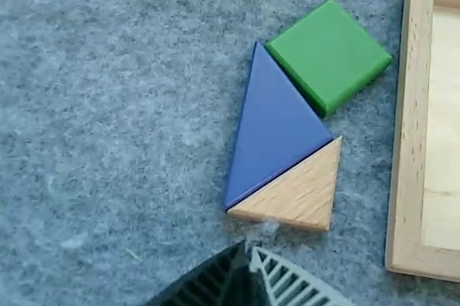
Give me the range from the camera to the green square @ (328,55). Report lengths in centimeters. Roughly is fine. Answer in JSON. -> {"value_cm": 16}
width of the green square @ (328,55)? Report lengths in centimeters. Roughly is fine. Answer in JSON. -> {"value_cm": 3}
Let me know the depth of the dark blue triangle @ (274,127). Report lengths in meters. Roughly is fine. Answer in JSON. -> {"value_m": 0.15}
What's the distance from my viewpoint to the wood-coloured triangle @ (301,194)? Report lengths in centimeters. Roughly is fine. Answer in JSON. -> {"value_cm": 15}
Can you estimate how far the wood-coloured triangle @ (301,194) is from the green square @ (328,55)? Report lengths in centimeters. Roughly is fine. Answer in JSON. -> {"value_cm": 5}
